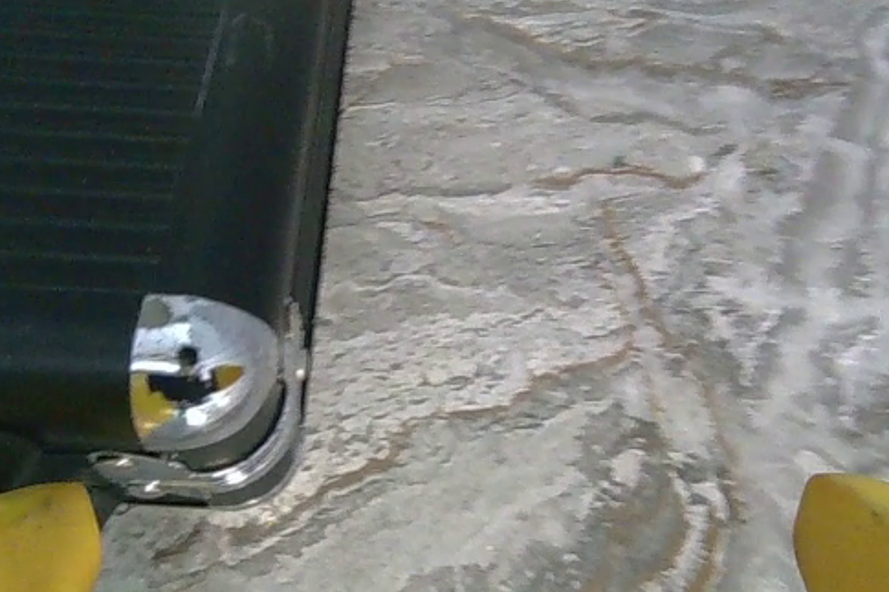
Q: vertical offset, wrist-cam image, gripper line to the black case near (x=72, y=79)
A: Up by 0.049 m.
Q: How far should the hand move laterally to line up with the black case near (x=72, y=79)?
A: Left by 0.056 m.
Q: If the end effector travels 0.064 m straight along where it's pointed, does it stop short of the black case near (x=72, y=79)? Return a boolean.
A: False
